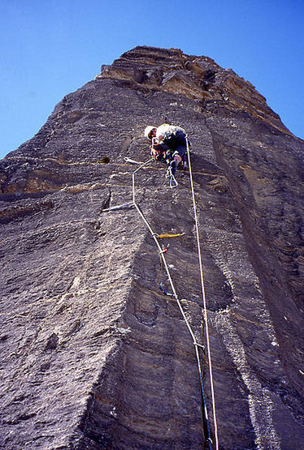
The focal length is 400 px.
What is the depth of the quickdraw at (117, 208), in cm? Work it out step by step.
Edges: (102, 210), (133, 204)
Actual span ≈ 32.9 cm
Apparent span = √((133 - 102)² + (210 - 204)²) = 32 px
Distance from the camera = focal length · actual span / apparent span = 400 · 32.9 / 32 = 411.2 cm
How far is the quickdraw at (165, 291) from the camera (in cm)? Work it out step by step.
Edges: (159, 283), (173, 297)
Actual span ≈ 15.4 cm
Apparent span = √((173 - 159)² + (297 - 283)²) = 20 px
Distance from the camera = focal length · actual span / apparent span = 400 · 15.4 / 20 = 308.0 cm
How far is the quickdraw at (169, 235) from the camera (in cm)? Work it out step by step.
Edges: (156, 237), (185, 234)
Actual span ≈ 28.0 cm
Apparent span = √((185 - 156)² + (237 - 234)²) = 29 px
Distance from the camera = focal length · actual span / apparent span = 400 · 28.0 / 29 = 386.2 cm
